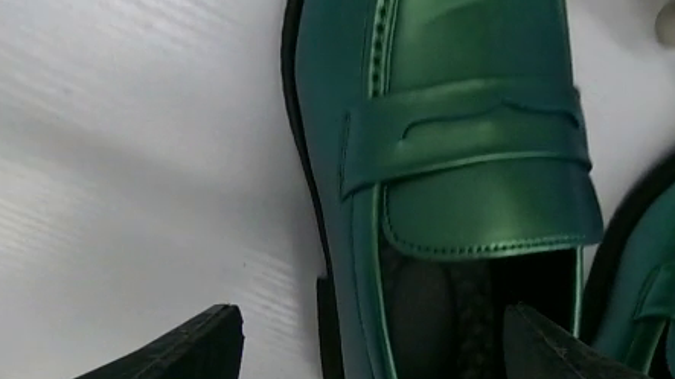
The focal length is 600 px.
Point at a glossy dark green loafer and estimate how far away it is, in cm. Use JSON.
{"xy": [431, 102], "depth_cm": 19.2}
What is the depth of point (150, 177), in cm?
23.2
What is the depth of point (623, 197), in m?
0.321
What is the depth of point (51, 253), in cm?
22.7
